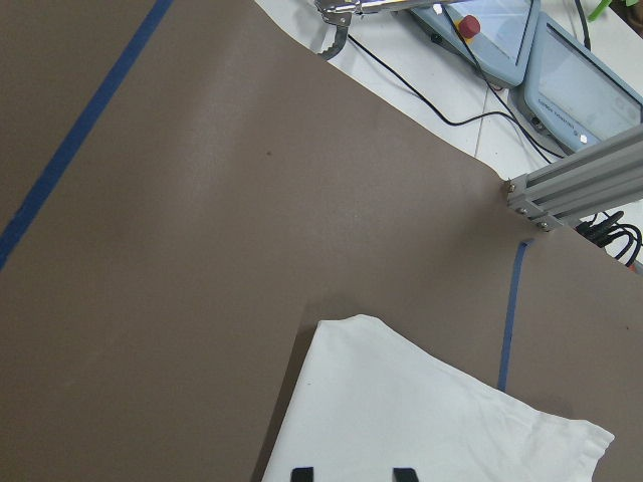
How do the spot at pixel (441, 51) and the spot at pixel (496, 225) compare, which is closer to the camera?
a. the spot at pixel (496, 225)
b. the spot at pixel (441, 51)
a
Which has the lower depth value, the spot at pixel (120, 50) or the spot at pixel (569, 38)?
a. the spot at pixel (120, 50)
b. the spot at pixel (569, 38)
a
I want to know how far the spot at pixel (358, 349) is from the camera.
a. 361 mm
b. 211 mm
c. 123 mm
a
Give me the range from the camera to the spot at pixel (413, 54).
a. 247 mm
b. 397 mm
c. 639 mm
c
